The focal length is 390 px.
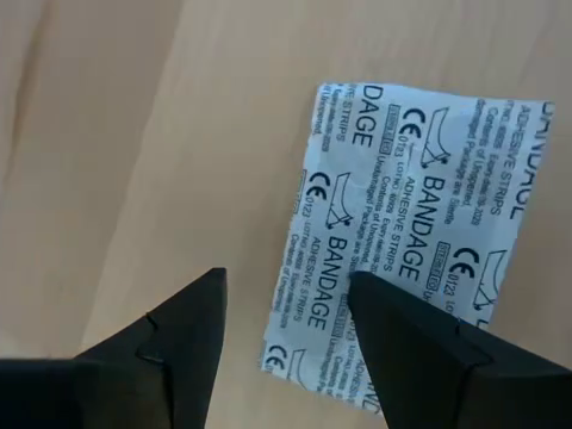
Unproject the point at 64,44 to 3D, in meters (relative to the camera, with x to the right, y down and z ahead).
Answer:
(-0.070, -0.054, 0.116)

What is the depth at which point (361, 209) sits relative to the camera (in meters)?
0.105

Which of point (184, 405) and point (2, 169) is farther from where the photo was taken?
point (2, 169)

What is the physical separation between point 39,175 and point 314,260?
0.312ft

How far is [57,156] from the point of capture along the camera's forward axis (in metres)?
0.121

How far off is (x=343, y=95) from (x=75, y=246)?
97mm

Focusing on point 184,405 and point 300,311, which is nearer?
point 184,405

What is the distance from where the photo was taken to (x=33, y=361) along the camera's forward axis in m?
0.034

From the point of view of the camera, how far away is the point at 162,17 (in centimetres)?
11.0

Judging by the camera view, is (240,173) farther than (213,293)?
Yes

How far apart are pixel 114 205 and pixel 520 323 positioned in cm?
11.9

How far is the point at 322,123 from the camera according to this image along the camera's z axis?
105 millimetres

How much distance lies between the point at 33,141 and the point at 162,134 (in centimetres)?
4.8

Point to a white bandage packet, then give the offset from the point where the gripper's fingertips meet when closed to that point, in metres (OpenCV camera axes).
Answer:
(411, 243), offset (0.032, -0.013, -0.006)

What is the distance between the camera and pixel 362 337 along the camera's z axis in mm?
99

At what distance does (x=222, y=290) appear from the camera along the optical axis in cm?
9.3

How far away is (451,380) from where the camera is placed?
64mm

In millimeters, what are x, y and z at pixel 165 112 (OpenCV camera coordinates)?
(-36, -30, 113)
